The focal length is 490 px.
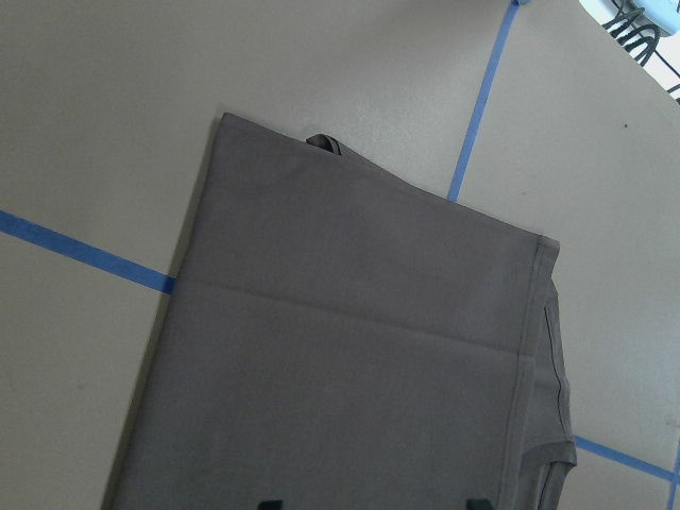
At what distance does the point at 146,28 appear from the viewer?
0.293 meters

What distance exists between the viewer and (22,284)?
0.845 ft

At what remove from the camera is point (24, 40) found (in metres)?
0.263

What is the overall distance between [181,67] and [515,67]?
11.70 inches

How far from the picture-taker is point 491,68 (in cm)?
42.9

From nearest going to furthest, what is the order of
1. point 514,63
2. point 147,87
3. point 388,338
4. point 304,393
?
point 147,87 → point 304,393 → point 388,338 → point 514,63

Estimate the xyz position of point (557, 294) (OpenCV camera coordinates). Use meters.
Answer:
(0.201, 0.034, 0.459)

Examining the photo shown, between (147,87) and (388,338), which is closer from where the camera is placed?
(147,87)

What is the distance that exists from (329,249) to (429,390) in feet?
0.449

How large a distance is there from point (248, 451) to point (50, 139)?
21.4cm

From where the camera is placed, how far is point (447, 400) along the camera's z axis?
1.274 feet

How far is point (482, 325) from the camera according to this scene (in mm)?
412

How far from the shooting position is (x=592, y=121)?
1.626ft

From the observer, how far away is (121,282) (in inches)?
11.04

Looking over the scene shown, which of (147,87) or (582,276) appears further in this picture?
(582,276)

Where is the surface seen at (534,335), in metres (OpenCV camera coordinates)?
(0.174, 0.069, 0.442)

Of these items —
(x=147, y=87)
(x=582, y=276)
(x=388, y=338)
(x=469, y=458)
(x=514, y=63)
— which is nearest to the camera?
(x=147, y=87)

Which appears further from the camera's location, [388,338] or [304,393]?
[388,338]

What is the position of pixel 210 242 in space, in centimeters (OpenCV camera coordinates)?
(-8.0, -0.9, 30.5)

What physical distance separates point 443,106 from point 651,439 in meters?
0.418

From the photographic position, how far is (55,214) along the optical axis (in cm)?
26.6

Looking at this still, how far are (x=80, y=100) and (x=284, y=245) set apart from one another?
0.474ft

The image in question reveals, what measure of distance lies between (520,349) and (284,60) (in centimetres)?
30.6
